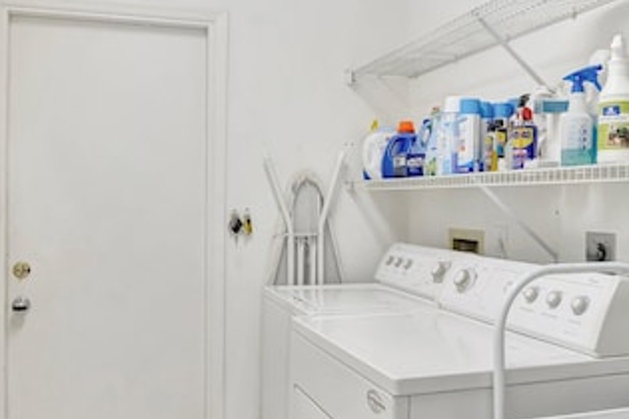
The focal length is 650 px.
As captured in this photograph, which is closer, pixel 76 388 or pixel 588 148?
pixel 588 148

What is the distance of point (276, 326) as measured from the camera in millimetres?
2398

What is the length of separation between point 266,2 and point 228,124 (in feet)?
1.80

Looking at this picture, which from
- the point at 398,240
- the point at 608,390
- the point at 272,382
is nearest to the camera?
the point at 608,390

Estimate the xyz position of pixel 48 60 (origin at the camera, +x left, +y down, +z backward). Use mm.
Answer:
(1049, -587, -2543)

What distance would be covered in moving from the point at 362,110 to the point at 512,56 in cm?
89

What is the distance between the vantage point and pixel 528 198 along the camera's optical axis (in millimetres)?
2088

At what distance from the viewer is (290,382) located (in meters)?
1.98

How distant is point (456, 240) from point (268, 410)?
3.22 ft

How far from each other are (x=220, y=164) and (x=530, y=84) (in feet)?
4.07

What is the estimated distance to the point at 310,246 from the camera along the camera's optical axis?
2757 millimetres

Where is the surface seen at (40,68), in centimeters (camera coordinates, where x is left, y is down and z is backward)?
(108, -55, -254)

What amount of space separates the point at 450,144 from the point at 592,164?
60 cm

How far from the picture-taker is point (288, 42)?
9.06 feet

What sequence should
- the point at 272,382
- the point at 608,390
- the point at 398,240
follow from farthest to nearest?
the point at 398,240 → the point at 272,382 → the point at 608,390

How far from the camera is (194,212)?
2701 mm

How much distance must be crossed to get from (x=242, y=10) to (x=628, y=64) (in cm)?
172

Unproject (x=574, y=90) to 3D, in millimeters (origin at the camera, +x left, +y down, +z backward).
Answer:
(-611, -279, -1526)

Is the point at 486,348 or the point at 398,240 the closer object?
the point at 486,348

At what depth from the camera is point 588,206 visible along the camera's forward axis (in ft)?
6.06

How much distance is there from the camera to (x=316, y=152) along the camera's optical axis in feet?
9.16

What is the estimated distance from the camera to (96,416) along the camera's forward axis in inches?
102

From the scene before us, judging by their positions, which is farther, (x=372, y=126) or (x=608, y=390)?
(x=372, y=126)
